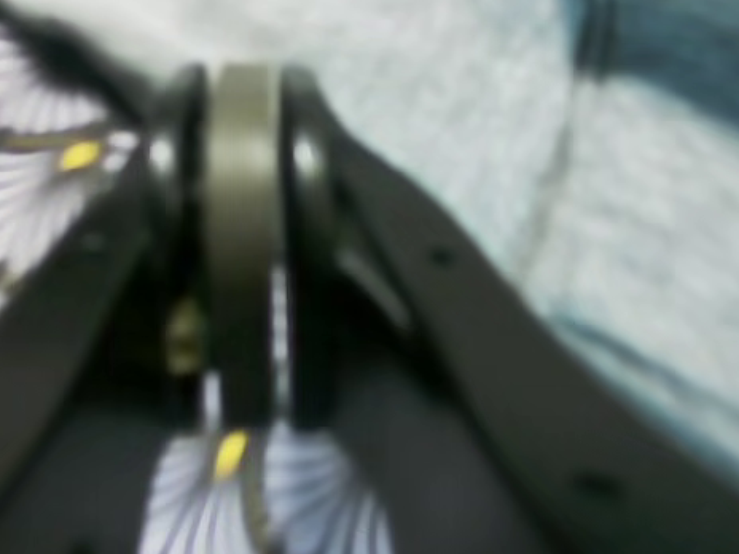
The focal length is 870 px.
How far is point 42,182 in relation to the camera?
160 millimetres

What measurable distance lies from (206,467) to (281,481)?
0.014 metres

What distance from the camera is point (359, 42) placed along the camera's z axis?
0.522 ft

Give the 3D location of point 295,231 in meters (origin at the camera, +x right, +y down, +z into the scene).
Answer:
(-0.008, -0.005, 0.094)

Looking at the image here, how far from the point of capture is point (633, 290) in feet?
0.515

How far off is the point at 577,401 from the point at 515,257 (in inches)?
3.49

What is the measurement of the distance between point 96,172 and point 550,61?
8.7 cm

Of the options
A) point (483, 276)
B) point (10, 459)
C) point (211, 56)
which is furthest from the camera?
point (211, 56)

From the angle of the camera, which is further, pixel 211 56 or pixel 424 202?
pixel 211 56

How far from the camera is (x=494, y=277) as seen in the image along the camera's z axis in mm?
83

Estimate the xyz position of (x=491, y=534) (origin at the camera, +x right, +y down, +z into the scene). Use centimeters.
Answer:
(0.8, 1.8, 6.7)

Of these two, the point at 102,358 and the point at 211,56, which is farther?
the point at 211,56

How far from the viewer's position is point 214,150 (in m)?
0.092

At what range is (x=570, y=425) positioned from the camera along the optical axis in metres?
0.067

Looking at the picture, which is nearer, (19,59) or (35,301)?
(35,301)

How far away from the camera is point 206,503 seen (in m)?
0.156

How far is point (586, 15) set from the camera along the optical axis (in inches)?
6.32

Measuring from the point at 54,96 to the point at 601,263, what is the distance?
0.106 metres

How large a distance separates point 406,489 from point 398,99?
3.52 inches

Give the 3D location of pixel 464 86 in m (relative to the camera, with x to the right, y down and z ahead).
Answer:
(0.017, -0.035, 0.159)

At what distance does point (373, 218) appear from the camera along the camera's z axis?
89mm

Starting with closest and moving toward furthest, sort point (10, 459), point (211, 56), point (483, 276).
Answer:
1. point (10, 459)
2. point (483, 276)
3. point (211, 56)

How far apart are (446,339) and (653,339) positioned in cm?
9.2
